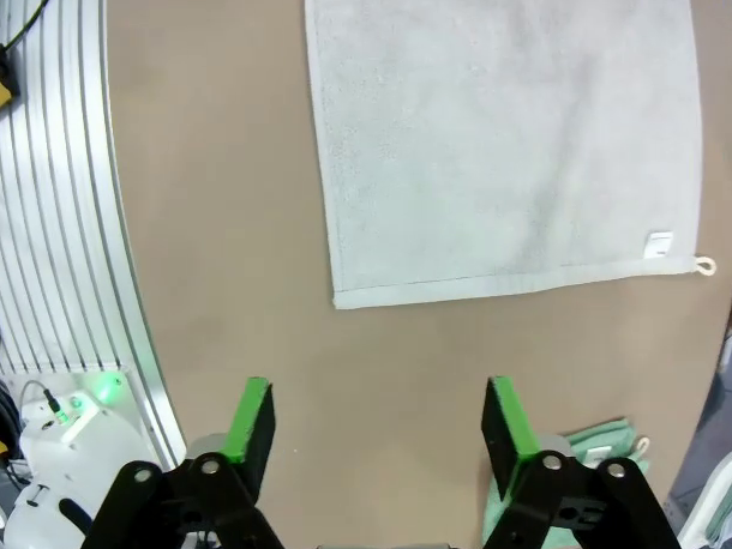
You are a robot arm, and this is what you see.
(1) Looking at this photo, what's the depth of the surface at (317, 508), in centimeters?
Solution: 40.4
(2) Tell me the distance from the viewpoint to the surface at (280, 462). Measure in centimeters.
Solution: 38.1
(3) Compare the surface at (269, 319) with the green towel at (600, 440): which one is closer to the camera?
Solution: surface at (269, 319)
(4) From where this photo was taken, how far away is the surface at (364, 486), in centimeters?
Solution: 39.7
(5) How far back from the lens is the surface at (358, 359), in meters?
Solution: 0.351
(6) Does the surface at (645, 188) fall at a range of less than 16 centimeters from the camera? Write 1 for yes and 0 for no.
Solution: 0
